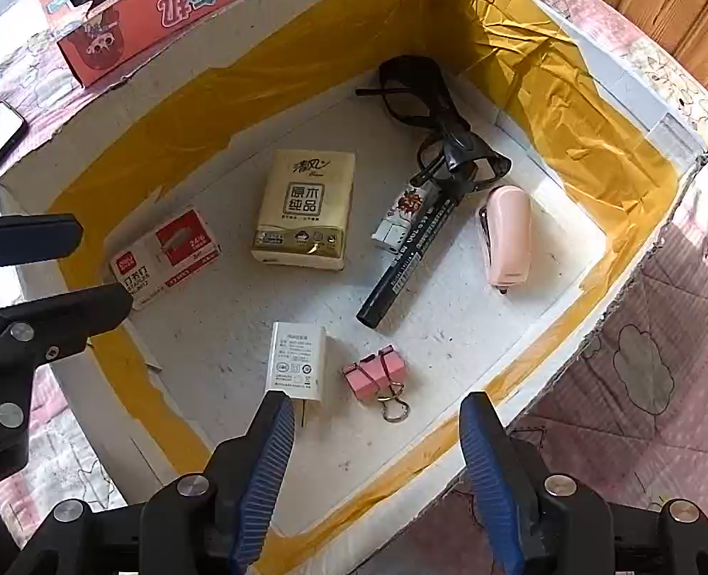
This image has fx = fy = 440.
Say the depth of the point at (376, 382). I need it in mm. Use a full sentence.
The point at (376, 382) has a depth from the camera of 236 mm.

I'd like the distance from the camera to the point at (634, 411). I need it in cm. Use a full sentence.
From the lens, the point at (634, 411) is about 23.9 cm away.

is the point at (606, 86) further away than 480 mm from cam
nope

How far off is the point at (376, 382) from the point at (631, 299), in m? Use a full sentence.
A straight line from the point at (631, 299) to the point at (376, 382) would be 0.192 m long.

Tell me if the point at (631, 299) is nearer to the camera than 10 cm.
nope

